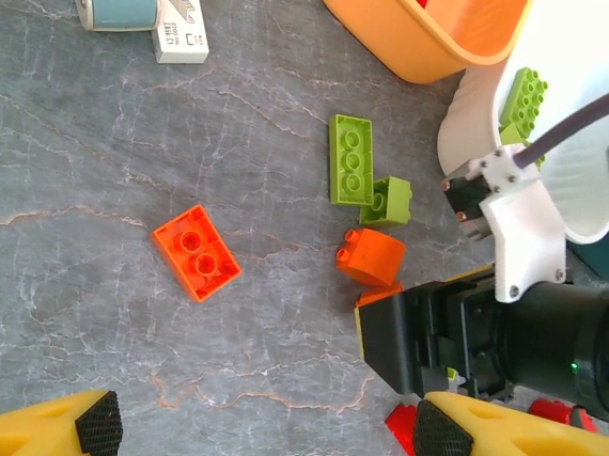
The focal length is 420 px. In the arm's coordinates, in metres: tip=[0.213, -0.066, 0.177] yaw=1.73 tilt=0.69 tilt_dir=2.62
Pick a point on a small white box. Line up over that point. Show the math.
Small white box: at (180, 30)
Going straight down, the gripper lands at: (137, 334)
Error right in the image ≈ 0.020 m
Error up in the image ≈ 0.182 m
Image right, in the arm's axes = (cos(yaw), sin(yaw)) = (cos(1.73), sin(1.73)) = (-0.159, 0.987)
Image up, in the arm's axes = (-sin(yaw), cos(yaw)) = (-0.987, -0.159)
Move = error right · image right + error up · image up = 0.020 · (-0.159, 0.987) + 0.182 · (-0.987, -0.159) = (-0.183, -0.009) m
Goal = tip + move = (0.213, -0.066) + (-0.183, -0.009) = (0.030, -0.075) m
Distance to move = √((-0.183)² + (-0.009)²) = 0.183 m
Already lined up (within 0.02 m)? 0.183 ≥ 0.02, so no
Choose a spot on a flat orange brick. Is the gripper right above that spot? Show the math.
Flat orange brick: at (197, 252)
Going straight down, the gripper lands at: (137, 334)
Error right in the image ≈ 0.030 m
Error up in the image ≈ 0.048 m
Image right, in the arm's axes = (cos(yaw), sin(yaw)) = (cos(1.73), sin(1.73)) = (-0.159, 0.987)
Image up, in the arm's axes = (-sin(yaw), cos(yaw)) = (-0.987, -0.159)
Move = error right · image right + error up · image up = 0.030 · (-0.159, 0.987) + 0.048 · (-0.987, -0.159) = (-0.052, 0.022) m
Goal = tip + move = (0.213, -0.066) + (-0.052, 0.022) = (0.161, -0.044) m
Distance to move = √((-0.052)² + 0.022²) = 0.056 m
Lined up (within 0.02 m)? 0.056 ≥ 0.02, so no
